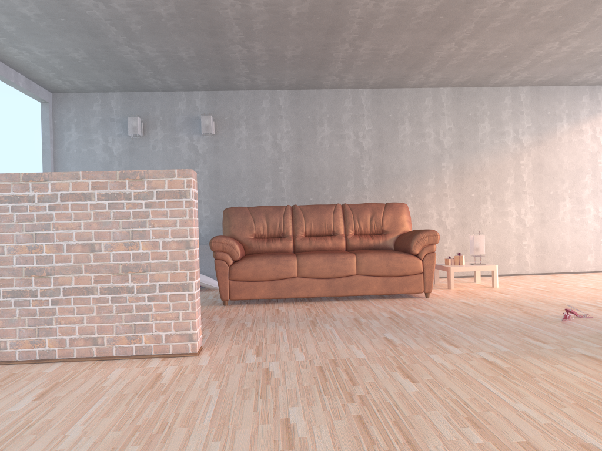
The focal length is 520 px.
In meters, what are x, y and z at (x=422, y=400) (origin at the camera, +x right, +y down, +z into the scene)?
(0.49, 0.70, 2.09)

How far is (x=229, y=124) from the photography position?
21.6ft

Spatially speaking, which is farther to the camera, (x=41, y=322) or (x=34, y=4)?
(x=34, y=4)

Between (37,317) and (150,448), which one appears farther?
(37,317)

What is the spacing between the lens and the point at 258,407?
81.0 inches

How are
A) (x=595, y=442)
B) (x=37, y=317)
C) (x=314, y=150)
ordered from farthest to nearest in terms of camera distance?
(x=314, y=150), (x=37, y=317), (x=595, y=442)

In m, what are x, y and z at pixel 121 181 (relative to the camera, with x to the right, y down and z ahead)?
(-1.01, -0.25, 2.92)

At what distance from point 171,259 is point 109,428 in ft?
3.86

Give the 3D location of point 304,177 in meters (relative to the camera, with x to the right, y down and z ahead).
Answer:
(0.05, -0.62, 6.64)

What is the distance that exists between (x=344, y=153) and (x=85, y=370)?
4625mm

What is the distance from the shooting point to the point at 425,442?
168 centimetres

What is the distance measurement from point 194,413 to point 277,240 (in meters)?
3.54

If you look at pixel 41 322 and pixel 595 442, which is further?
pixel 41 322

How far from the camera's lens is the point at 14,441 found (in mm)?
1795

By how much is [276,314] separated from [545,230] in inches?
169

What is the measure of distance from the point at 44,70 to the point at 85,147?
1156 mm

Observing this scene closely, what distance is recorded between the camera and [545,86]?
6824 mm

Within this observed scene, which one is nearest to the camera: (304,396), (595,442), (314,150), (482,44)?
(595,442)

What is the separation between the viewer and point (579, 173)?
270 inches

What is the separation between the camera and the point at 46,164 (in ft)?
20.9

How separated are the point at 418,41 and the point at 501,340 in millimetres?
3118

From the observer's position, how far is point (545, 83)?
6708 mm

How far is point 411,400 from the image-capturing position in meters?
2.09
